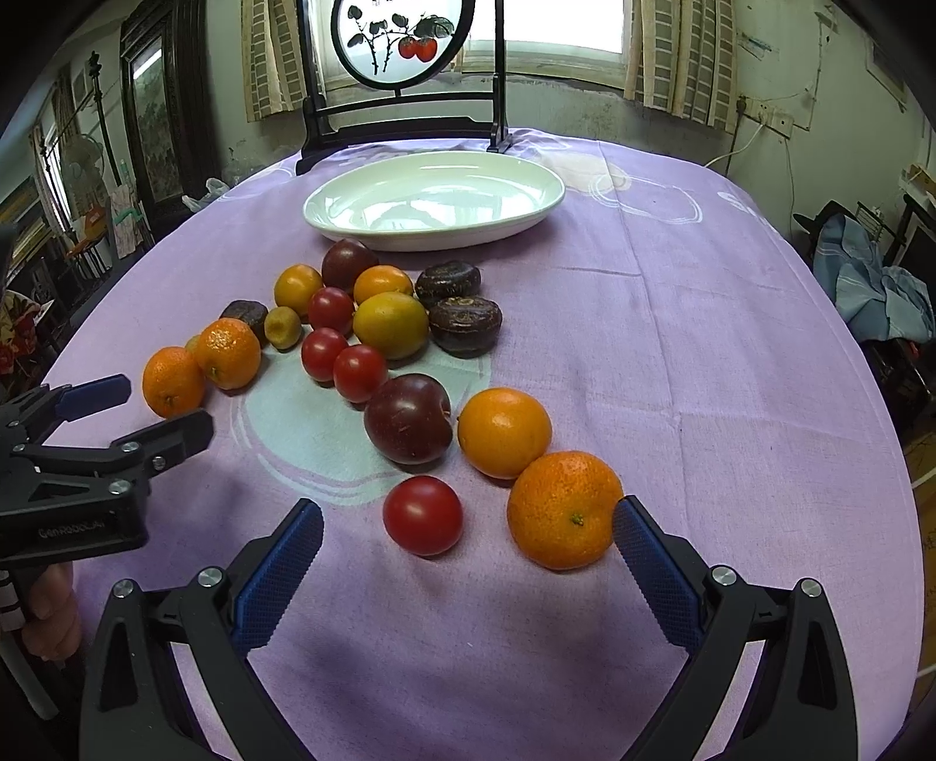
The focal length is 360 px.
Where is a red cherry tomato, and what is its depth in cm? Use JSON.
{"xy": [424, 518], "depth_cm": 12.0}
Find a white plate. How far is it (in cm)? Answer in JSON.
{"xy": [443, 199], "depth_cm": 33.5}
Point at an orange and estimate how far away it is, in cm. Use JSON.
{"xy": [560, 506], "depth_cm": 11.3}
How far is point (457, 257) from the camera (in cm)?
26.6
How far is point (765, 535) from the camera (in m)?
0.123
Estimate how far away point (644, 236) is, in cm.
29.2
